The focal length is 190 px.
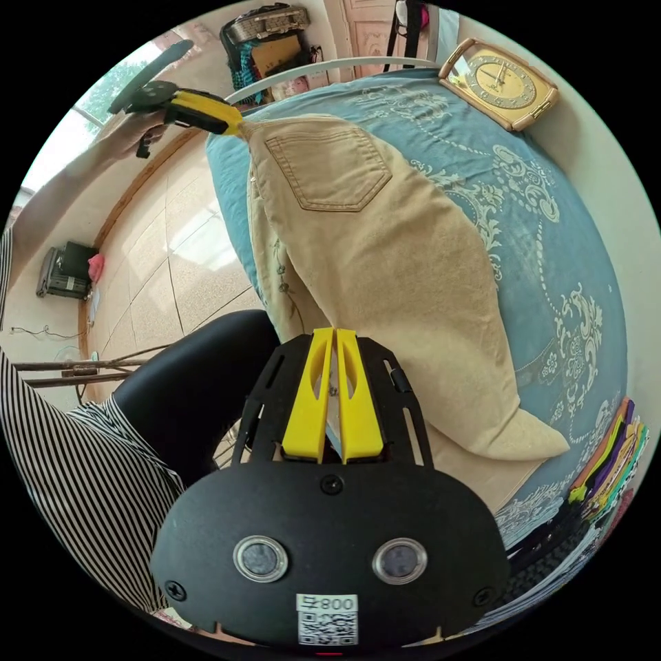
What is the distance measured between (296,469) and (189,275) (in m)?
1.241

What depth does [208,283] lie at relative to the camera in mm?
875

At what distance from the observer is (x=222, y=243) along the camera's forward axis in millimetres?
882

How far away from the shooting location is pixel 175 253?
0.922 m

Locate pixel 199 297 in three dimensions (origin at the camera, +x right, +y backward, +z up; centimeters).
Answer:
(-71.7, -87.6, 22.2)

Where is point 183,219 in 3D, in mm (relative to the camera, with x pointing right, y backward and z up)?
(-1033, -937, 822)

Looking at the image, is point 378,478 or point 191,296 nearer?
point 378,478

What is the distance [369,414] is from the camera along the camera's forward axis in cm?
7.0

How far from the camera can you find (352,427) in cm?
6.6

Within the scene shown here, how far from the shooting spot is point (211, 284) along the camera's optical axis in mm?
872

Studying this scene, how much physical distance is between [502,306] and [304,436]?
0.296 meters

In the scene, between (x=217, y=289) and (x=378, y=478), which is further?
(x=217, y=289)

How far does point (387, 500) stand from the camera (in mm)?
40

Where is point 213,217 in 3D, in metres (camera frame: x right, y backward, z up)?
(-0.728, -0.902, 0.730)

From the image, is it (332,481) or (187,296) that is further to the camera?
(187,296)

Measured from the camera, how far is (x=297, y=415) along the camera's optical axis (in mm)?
69

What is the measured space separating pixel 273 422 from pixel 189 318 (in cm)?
112.1

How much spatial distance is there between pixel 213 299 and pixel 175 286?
0.353 meters

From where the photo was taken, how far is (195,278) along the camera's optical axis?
88.8 centimetres
